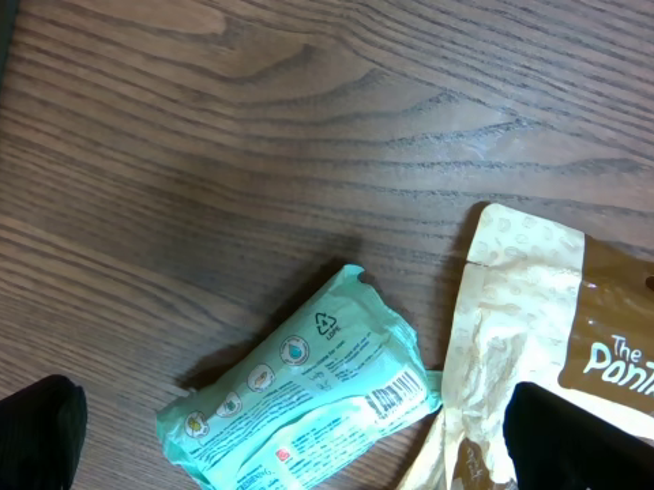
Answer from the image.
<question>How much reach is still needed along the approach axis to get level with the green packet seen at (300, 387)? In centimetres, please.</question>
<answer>Around 7.6 centimetres.</answer>
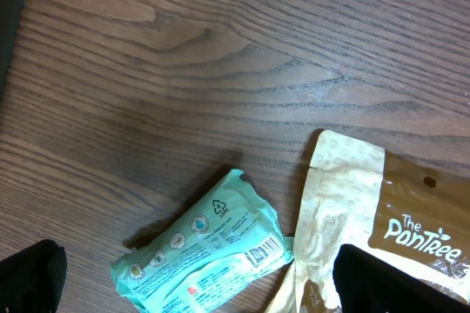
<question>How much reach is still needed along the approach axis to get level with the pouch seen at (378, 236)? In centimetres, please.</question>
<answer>Around 6.2 centimetres.</answer>
